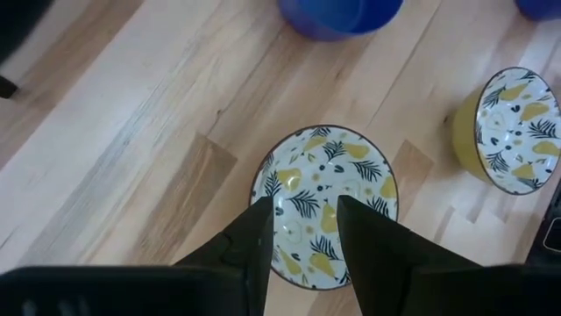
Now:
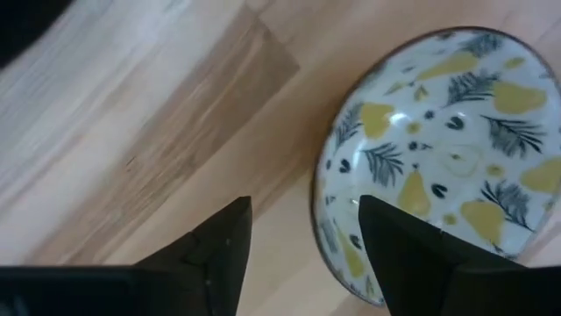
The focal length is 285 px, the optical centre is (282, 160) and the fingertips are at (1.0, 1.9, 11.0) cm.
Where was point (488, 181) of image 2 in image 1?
[367, 198]
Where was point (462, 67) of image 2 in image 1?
[322, 141]
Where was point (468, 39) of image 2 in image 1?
[312, 131]
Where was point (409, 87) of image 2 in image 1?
[302, 156]
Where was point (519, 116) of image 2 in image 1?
[364, 158]
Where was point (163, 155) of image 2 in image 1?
[164, 231]
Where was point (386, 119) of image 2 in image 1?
[296, 177]
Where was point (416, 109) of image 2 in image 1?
[313, 166]
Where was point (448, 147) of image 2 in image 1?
[340, 183]
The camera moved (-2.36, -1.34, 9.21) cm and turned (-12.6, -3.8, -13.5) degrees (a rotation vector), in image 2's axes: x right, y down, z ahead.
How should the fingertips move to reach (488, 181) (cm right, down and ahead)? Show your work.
Same point in image 1: (367, 198)
Lens distortion: small
With the camera's turn undone = (367, 198) rotated by (12.6, 3.8, 13.5) degrees = (383, 157)
Disparity in x = 383 − 488 = -105 px
Pixels from centre = 383 − 282 = 101 px
Depth = (focal length × move right − pixels from centre × move ahead) / disparity = (285 × (-2.36) − 101 × 9.21) / (-105) = (-672.6 − 930.21) / (-105) = -1602.81 / (-105) = 15.3 cm
Right of the camera ≈ 11.3 cm
Down from the camera ≈ 1.1 cm
Offset = (right, down, depth) − fingertips = (11.3, 1.1, 15.3) − (1.0, 1.9, 11.0) = (10.3, -0.8, 4.3) cm
Between the fingers? no
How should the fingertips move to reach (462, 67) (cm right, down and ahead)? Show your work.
Same point in image 1: (322, 141)
Lens distortion: small
With the camera's turn undone = (322, 141) rotated by (12.6, 3.8, 13.5) degrees = (354, 89)
Disparity in x = 354 − 462 = -108 px
Pixels from centre = 354 − 282 = 72 px
Depth = (focal length × move right − pixels from centre × move ahead) / disparity = (285 × (-2.36) − 72 × 9.21) / (-108) = (-672.6 − 663.12) / (-108) = -1335.72 / (-108) = 12.4 cm
Right of the camera = (x − centre x) × depth / focal length = (462 − 282) × 12.4 / 285 = 7.8 cm
Down from the camera = (y − centre y) × depth / focal length = (67 − 160) × 12.4 / 285 = -4.0 cm
Offset = (right, down, depth) − fingertips = (7.8, -4.0, 12.4) − (1.0, 1.9, 11.0) = (6.8, -5.9, 1.4) cm
Between the fingers? no
